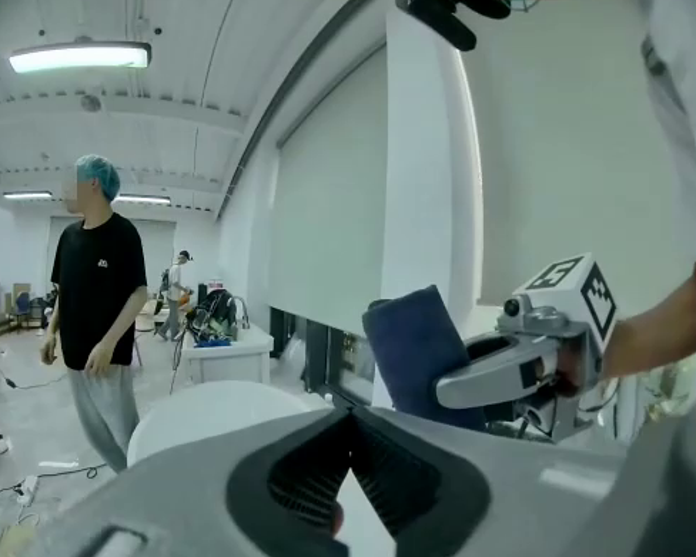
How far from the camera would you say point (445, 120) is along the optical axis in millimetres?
472

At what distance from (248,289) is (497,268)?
187.8 centimetres

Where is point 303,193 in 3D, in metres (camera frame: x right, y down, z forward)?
(-0.317, -0.613, 1.491)

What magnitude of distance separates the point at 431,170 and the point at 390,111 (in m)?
0.32

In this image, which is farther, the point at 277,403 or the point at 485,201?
the point at 277,403

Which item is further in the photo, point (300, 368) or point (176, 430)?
point (300, 368)

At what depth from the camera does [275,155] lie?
2067 millimetres

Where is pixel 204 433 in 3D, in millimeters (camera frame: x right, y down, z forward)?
(-610, 631, 663)

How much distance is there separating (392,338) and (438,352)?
3.6cm

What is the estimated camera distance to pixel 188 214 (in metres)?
4.09

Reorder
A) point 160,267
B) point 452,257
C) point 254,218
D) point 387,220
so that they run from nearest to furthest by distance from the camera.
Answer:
point 452,257, point 387,220, point 254,218, point 160,267

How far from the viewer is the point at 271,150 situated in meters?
2.05

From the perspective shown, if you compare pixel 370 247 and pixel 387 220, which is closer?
pixel 387 220

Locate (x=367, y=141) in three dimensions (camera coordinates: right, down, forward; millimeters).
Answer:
(91, -674, 981)

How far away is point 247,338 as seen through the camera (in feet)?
4.37

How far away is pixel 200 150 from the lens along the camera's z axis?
2498 millimetres

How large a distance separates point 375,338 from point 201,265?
5157mm

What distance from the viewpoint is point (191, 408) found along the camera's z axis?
0.69m

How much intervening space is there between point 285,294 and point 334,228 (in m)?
0.69

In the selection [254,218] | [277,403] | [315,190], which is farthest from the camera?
[254,218]

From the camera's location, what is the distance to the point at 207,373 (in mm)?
1003

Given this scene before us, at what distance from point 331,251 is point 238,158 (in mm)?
2397

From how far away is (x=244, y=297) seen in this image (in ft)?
6.16
